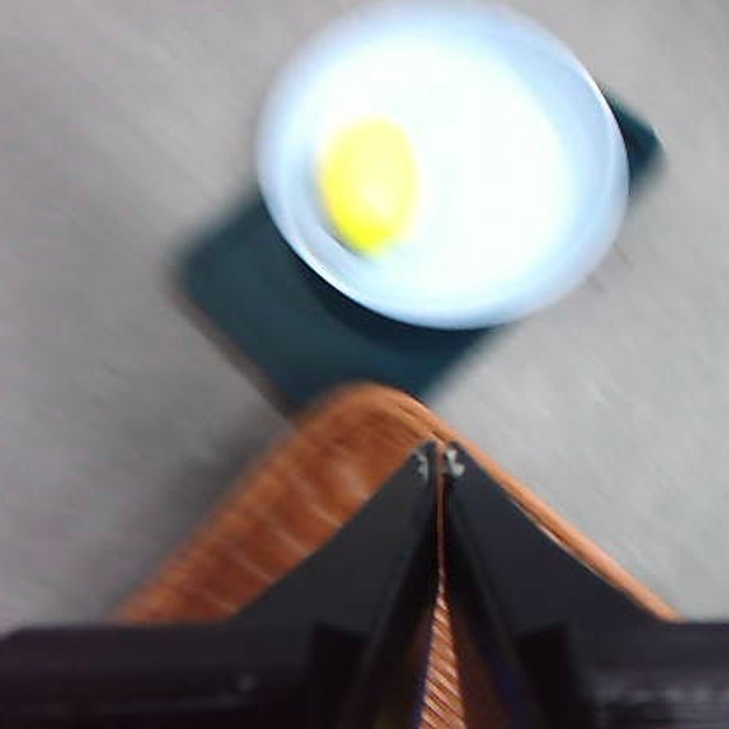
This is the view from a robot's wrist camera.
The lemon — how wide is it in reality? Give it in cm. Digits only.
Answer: 5.3
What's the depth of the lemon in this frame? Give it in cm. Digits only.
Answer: 42.7
